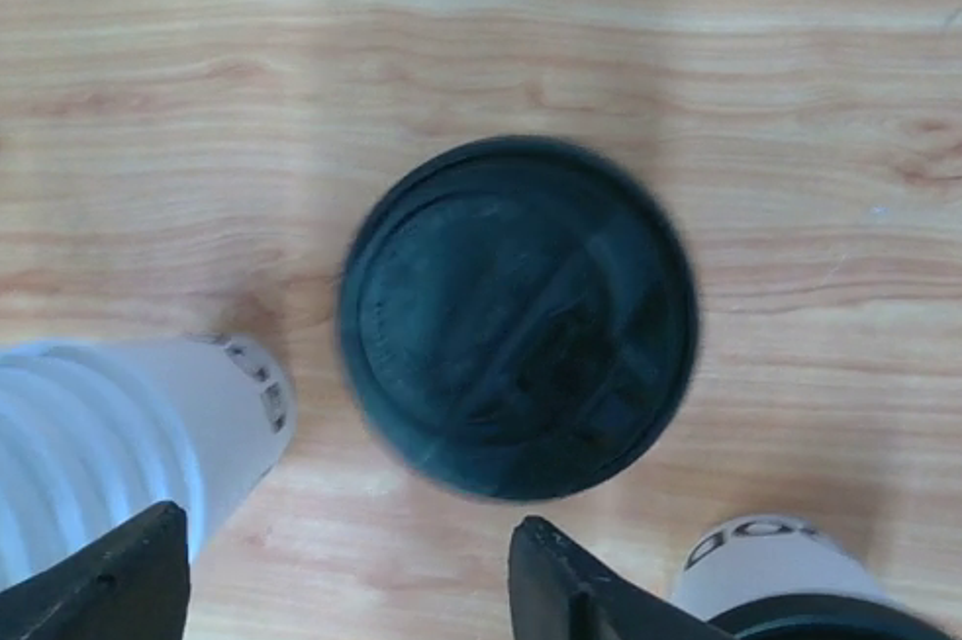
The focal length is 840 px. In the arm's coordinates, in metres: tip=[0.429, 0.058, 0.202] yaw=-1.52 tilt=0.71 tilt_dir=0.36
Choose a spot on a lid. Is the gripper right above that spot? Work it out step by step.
Lid: pixel (518, 314)
Going straight down, the gripper lands at: (425, 443)
Error right in the picture ~ 0.023 m
Error up in the picture ~ 0.032 m
Picture right, in the arm's axes = (cos(yaw), sin(yaw)) = (cos(-1.52), sin(-1.52)) = (0.051, -0.999)
Picture up, in the arm's axes = (-sin(yaw), cos(yaw)) = (0.999, 0.051)
Move = error right * picture right + error up * picture up = 0.023 * (0.051, -0.999) + 0.032 * (0.999, 0.051) = (0.033, -0.021) m
Goal = tip + move = (0.429, 0.058) + (0.033, -0.021) = (0.462, 0.037) m
Distance to move = sqrt(0.033**2 + (-0.021)**2) = 0.039 m
Lined up (within 0.02 m)? 0.039 >= 0.02, so no
